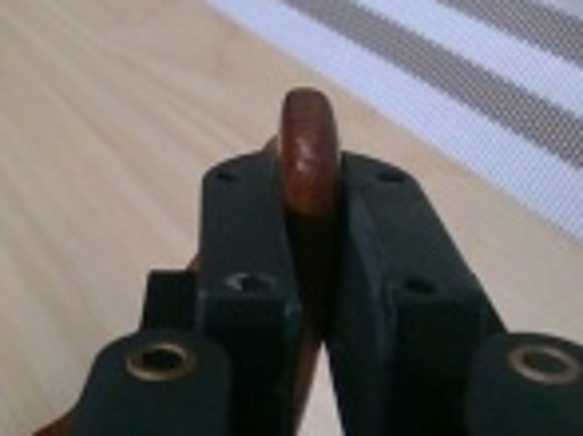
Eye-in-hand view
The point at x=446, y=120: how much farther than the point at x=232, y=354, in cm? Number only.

16.8

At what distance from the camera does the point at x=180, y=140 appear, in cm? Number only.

31.2

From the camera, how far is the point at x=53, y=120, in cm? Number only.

36.8

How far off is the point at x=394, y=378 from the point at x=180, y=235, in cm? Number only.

22.5

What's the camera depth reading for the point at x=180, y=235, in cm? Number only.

29.6

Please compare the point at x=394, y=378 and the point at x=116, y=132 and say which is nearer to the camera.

point at x=394, y=378

